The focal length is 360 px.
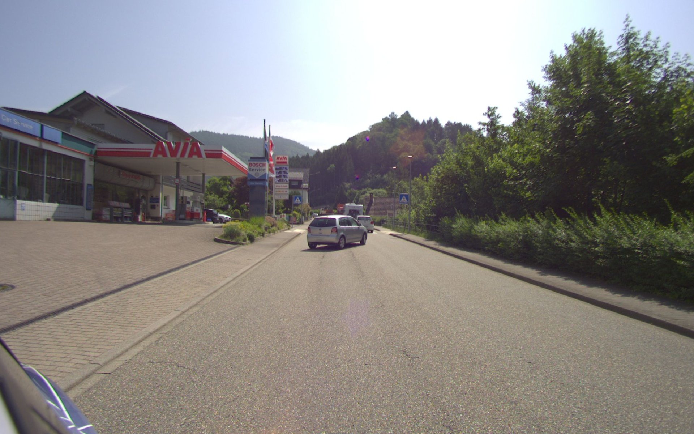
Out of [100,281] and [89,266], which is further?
[89,266]

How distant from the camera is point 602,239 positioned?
851cm

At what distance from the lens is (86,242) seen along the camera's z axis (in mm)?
10803

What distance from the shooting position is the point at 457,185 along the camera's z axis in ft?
70.8

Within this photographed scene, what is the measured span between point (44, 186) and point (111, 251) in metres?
13.3

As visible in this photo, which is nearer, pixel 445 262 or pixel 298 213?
pixel 445 262

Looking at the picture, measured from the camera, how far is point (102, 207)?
24.5 metres

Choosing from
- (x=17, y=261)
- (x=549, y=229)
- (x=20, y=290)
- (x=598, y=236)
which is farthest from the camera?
(x=549, y=229)

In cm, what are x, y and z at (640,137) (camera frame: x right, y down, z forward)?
(830, -210, 1003)

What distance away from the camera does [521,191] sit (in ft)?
48.5

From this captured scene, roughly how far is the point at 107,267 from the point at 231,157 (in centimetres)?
1791

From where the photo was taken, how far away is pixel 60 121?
2262 cm

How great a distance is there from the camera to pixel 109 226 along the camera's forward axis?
15385mm

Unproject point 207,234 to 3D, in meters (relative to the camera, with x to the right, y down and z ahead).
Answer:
(-5.93, 0.81, 15.90)

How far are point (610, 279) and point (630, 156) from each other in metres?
3.84

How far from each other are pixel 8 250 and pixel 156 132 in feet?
77.4

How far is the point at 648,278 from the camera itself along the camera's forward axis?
733 cm

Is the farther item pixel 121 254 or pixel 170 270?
pixel 121 254

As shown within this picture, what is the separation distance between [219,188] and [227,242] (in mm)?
44344

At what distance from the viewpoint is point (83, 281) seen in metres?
6.50

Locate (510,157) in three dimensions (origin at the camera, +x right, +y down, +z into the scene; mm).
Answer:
(7987, -2651, 17013)

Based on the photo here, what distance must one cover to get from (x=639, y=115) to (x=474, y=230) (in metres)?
7.36

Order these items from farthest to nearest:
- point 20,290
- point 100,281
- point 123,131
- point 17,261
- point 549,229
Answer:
1. point 123,131
2. point 549,229
3. point 17,261
4. point 100,281
5. point 20,290
